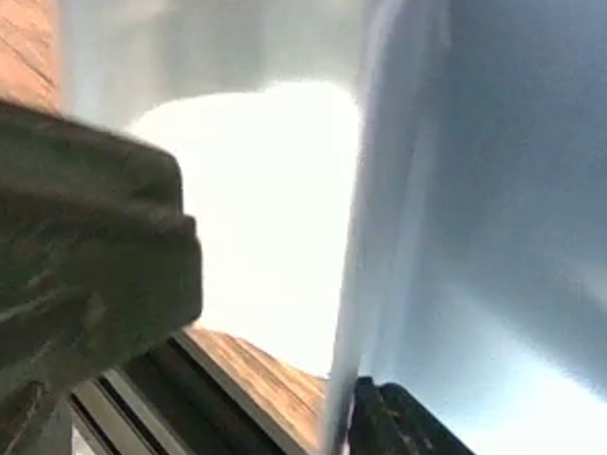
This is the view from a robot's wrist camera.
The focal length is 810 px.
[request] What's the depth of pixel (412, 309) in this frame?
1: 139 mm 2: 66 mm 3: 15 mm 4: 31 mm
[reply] 1: 139 mm
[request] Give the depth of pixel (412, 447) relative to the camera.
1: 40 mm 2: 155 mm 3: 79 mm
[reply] 3: 79 mm
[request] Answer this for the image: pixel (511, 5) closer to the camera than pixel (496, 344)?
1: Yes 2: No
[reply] 1: Yes
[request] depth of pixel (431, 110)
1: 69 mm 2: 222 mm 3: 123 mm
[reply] 3: 123 mm
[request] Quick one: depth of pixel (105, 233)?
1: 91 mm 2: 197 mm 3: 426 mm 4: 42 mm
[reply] 1: 91 mm
